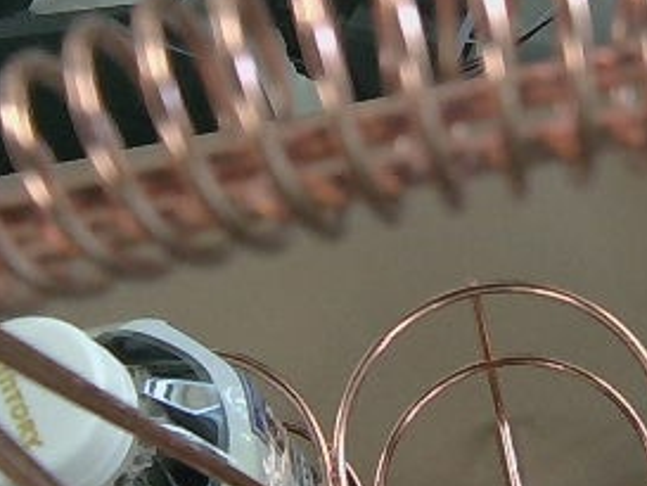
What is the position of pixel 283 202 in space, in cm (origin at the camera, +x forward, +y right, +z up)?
(7.9, -0.3, 0.3)

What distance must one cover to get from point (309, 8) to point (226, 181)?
0.54 inches

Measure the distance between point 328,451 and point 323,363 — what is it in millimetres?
134

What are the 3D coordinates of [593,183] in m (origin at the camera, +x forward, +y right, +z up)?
(0.430, 0.107, 0.024)

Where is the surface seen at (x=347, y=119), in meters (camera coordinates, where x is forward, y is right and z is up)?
(0.078, 0.002, 0.009)

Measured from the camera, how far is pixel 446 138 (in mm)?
77

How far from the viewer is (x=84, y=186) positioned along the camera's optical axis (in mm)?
81

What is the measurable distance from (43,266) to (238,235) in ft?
0.046

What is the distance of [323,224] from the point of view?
8.1 centimetres

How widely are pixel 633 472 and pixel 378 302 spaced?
116mm

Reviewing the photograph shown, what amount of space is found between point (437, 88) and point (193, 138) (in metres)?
0.018

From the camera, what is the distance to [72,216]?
81mm

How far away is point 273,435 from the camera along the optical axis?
0.245 meters

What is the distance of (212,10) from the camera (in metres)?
0.074

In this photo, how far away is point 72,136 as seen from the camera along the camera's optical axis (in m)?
0.508

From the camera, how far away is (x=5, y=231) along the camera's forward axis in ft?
0.269

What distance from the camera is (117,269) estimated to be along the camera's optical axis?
0.082 meters
